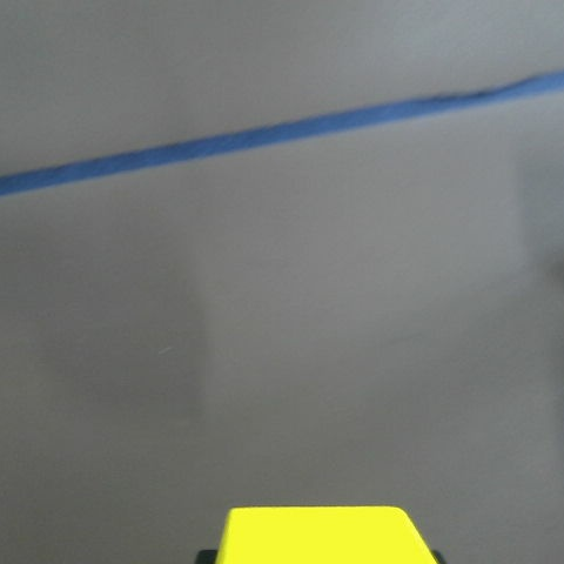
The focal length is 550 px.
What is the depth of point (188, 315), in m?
0.274
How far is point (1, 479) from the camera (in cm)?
27.6
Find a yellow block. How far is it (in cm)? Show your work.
Pixel: (261, 535)
Edge pixels: (223, 535), (418, 535)
Size in the image = 418 − 223 = 195 px
Real size ≈ 4.7 cm
Depth = focal length × real size / size in the image = 550 × 4.7 / 195 = 13.3 cm
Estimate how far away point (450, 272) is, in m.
0.272
